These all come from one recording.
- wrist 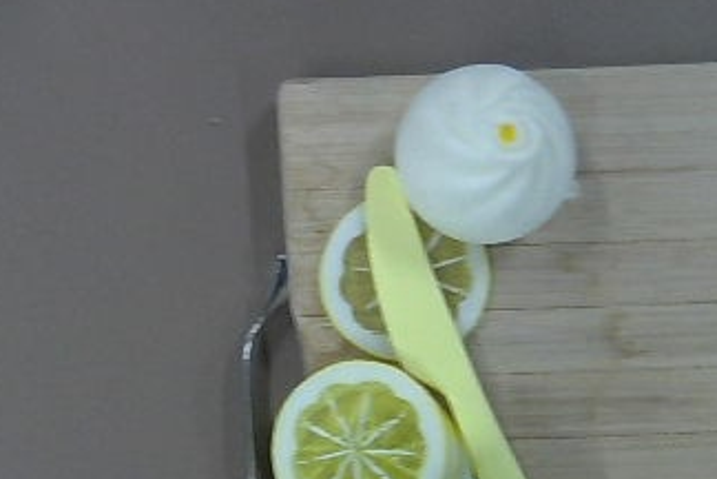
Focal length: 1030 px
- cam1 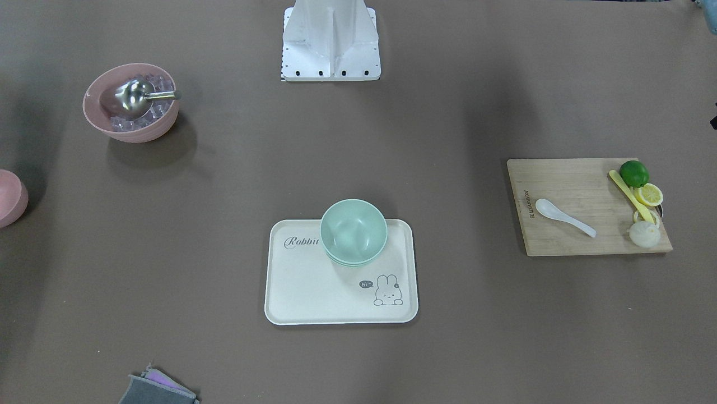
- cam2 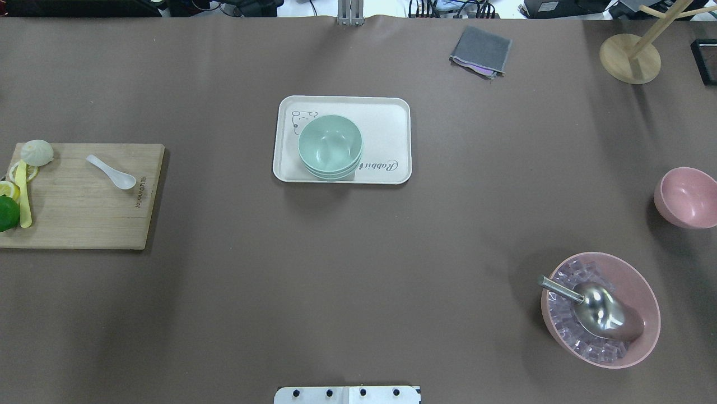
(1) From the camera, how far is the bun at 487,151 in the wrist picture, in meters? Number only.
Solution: 0.315
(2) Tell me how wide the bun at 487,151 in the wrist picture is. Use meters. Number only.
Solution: 0.056
